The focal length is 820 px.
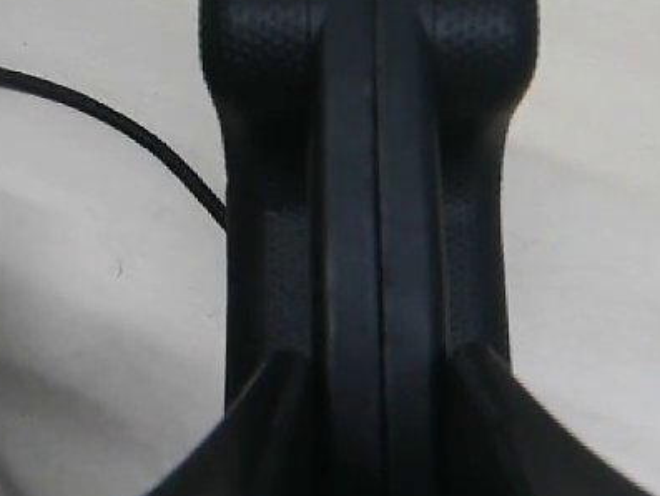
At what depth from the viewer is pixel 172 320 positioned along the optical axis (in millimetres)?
327

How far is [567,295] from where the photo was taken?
33.0 centimetres

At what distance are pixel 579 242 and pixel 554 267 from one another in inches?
0.59

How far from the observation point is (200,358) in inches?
12.76

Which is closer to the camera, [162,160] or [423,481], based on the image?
[423,481]

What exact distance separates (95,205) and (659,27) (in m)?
0.252

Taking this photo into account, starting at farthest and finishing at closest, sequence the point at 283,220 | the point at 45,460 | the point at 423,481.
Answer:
1. the point at 45,460
2. the point at 283,220
3. the point at 423,481

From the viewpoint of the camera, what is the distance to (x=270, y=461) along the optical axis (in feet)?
0.286

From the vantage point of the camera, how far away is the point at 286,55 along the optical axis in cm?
12.4

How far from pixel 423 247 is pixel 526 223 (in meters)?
0.230

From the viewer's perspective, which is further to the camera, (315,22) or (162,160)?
(162,160)

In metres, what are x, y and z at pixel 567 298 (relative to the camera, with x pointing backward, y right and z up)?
(-0.330, 0.096, -0.020)

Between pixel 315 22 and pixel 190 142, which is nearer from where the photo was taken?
pixel 315 22

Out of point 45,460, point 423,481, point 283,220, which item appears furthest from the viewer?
point 45,460

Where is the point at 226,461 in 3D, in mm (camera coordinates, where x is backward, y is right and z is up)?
(-86, -11, -22)

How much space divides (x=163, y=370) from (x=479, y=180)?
21.1 cm

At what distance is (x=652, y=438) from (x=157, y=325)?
19.8 cm

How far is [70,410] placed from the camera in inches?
12.60

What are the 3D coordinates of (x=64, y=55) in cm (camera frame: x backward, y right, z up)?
(-35.0, -11.3, 8.2)

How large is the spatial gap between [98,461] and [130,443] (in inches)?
0.52

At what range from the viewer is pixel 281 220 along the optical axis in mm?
141

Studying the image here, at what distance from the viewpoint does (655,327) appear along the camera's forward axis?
32.8 cm

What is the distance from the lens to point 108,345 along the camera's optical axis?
32.5 cm
